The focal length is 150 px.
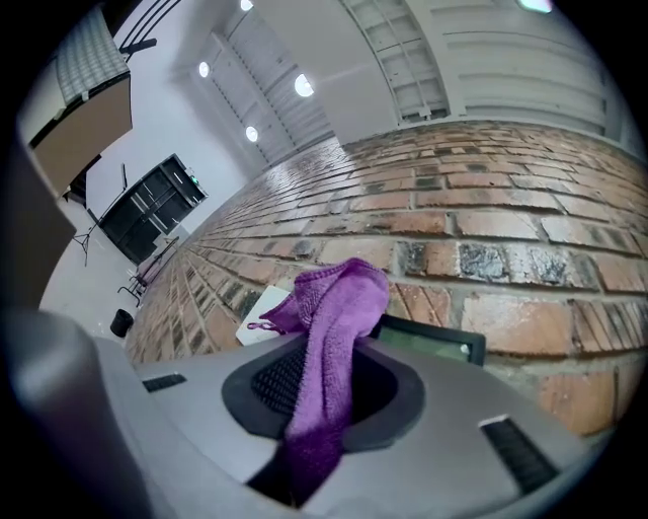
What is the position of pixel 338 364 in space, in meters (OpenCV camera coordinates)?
(0.008, 0.064, 0.080)

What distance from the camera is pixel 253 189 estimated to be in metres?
1.678

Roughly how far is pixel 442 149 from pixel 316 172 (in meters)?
0.510

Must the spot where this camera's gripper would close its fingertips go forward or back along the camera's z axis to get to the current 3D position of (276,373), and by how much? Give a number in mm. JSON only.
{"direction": "back", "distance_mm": 42}

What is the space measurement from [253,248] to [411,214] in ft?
1.185

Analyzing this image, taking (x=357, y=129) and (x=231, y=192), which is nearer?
(x=357, y=129)

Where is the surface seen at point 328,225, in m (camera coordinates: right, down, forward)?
(0.006, -0.058, 0.282)

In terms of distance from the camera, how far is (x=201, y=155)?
12.398 ft

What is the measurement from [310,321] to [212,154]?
654.6cm

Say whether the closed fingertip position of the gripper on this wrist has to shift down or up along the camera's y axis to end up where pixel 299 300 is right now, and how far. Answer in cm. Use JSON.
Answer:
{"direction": "up", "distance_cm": 2.4}

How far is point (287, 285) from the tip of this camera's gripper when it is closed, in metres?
0.124

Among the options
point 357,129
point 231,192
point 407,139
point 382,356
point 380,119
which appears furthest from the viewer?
point 231,192

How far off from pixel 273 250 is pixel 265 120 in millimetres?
5913

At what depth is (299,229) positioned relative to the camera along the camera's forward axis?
32.7 centimetres

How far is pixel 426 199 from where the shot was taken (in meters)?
0.208

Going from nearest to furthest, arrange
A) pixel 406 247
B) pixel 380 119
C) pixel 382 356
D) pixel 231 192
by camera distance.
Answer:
1. pixel 382 356
2. pixel 406 247
3. pixel 380 119
4. pixel 231 192

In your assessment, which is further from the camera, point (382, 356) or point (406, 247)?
point (406, 247)

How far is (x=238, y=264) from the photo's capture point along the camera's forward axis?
36.2cm

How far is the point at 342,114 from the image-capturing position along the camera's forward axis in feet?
2.525

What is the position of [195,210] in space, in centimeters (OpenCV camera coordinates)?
(-423.6, -152.7, 404.1)

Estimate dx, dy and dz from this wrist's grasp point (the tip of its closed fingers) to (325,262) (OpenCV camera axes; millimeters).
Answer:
(7, -46, 111)

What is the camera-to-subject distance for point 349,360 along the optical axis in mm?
82

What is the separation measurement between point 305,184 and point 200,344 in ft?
1.966

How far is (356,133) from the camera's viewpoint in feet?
2.734

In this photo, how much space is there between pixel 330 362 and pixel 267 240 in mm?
338

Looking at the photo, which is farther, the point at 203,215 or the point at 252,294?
the point at 203,215

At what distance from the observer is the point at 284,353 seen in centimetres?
7.1
